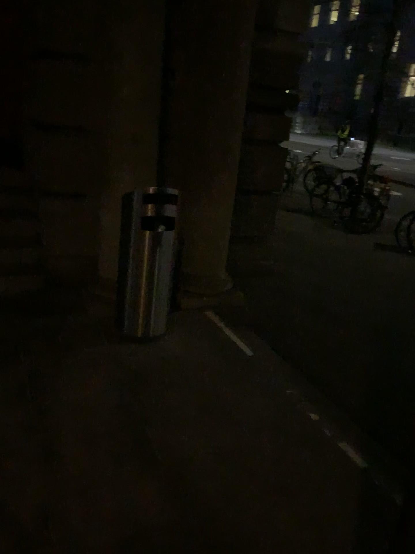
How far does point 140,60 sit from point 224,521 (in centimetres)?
264

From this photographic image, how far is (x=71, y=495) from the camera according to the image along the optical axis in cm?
183

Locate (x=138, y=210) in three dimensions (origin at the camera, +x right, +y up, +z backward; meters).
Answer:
(-0.42, 0.37, -2.78)

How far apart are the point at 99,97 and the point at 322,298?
9.30ft

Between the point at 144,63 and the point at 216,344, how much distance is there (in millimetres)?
1931

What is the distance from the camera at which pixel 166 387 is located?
2625mm

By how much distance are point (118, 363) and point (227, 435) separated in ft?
2.83

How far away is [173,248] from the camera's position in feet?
11.1

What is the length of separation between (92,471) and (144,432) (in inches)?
13.2

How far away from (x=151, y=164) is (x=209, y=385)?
62.2 inches

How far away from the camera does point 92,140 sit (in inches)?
143

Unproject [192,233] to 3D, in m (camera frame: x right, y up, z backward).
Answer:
(-0.12, 0.30, -3.67)

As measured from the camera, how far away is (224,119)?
3.32 m

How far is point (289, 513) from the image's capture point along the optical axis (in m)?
1.88

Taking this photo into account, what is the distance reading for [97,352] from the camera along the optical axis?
289cm

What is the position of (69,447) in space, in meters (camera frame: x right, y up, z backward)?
(-0.62, -0.80, -2.08)

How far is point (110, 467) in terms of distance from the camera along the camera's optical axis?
1991 millimetres

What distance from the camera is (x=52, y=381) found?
255 centimetres
